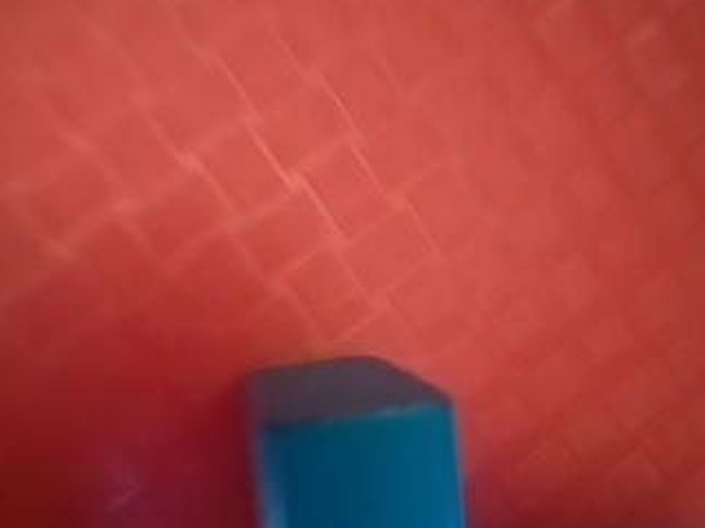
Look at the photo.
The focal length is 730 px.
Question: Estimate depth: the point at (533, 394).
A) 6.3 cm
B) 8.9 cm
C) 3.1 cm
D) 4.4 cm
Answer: B

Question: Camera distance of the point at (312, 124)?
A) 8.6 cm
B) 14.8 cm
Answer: A

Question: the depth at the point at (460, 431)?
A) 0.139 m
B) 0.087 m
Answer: B

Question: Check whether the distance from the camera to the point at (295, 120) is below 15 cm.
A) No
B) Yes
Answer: B

